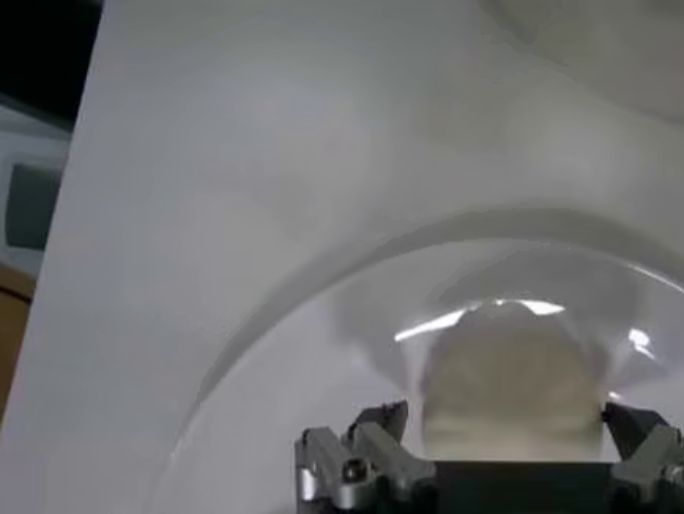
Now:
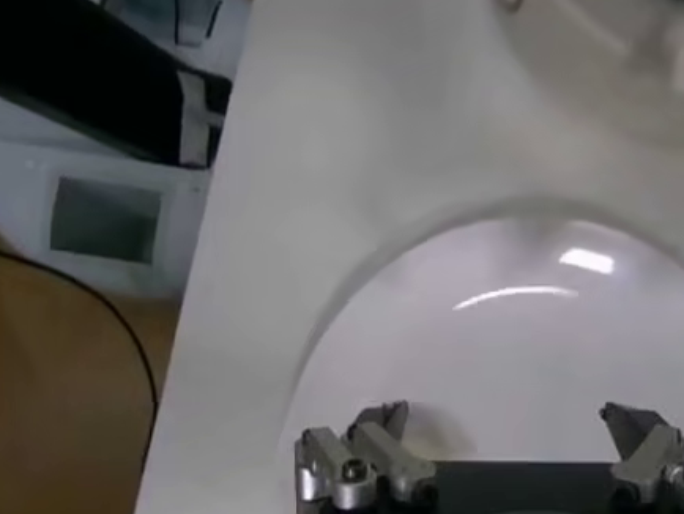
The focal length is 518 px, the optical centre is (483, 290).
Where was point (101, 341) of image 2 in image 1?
hidden
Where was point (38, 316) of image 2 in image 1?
[13, 313]
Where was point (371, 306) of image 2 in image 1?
[276, 370]
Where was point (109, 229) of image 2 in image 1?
hidden
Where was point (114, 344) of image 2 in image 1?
hidden
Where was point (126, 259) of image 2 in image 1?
hidden
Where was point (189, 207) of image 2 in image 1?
hidden
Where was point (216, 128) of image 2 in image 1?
hidden
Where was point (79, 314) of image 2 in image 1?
hidden
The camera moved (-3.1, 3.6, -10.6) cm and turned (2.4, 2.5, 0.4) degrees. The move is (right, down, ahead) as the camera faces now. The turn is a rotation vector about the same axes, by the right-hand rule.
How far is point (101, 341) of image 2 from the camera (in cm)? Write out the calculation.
Match in image 1: hidden, so can't triangulate
Estimated depth ≈ 101.4 cm
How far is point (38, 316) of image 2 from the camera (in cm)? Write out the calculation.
Match in image 1: (13, 313)
Lens distortion: small
Corrected for the turn = (13, 313) rotated by (-2.4, -2.5, -0.4) degrees = (-31, 340)
Disparity in x = -31 − 38 = -69 px
Pixels from centre = -31 − 483 = -514 px
Depth = (focal length × move right − pixels from centre × move ahead) / disparity = (518 × (-3.1) − (-514) × (-10.6)) / (-69) = (-1605.8 − 5448.4) / (-69) = -7054.2 / (-69) = 102.2 cm
